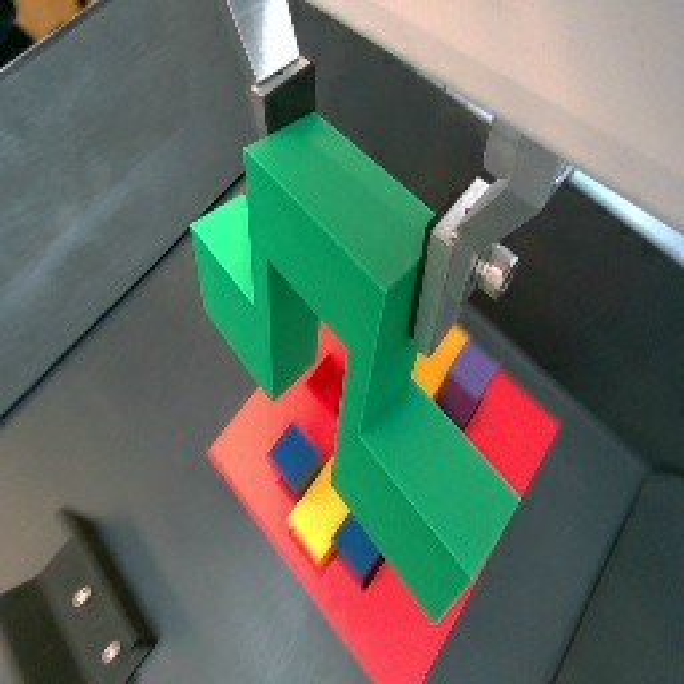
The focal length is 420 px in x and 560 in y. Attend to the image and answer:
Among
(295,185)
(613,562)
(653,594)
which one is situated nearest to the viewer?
(295,185)

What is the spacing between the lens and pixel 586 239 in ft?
1.193

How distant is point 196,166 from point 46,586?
386mm

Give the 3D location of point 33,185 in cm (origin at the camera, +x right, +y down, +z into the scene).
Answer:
(-33.5, -13.0, 45.9)

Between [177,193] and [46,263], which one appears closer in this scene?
[46,263]

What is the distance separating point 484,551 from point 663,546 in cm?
33.7

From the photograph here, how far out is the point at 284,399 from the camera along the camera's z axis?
399 millimetres

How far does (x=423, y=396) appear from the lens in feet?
0.538

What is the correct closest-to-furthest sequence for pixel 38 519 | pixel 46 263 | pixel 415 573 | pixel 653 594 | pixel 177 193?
pixel 415 573, pixel 653 594, pixel 38 519, pixel 46 263, pixel 177 193

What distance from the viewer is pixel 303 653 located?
1.216ft

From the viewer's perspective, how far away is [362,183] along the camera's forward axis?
134 millimetres

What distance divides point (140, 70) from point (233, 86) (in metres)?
0.114

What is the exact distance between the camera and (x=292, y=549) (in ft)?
1.151

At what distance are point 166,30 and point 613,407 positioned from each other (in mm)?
600

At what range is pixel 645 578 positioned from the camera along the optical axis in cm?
35.2

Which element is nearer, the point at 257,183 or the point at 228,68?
the point at 257,183

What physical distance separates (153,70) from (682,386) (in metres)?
0.610

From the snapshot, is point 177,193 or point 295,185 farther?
point 177,193

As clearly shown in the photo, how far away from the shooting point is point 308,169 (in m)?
0.136

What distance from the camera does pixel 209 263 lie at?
202 mm

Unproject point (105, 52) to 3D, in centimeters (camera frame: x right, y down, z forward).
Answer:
(-26.8, -25.4, 48.3)

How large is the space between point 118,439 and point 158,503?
0.075 metres

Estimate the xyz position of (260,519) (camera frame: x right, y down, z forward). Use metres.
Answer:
(-0.064, 0.116, 0.361)
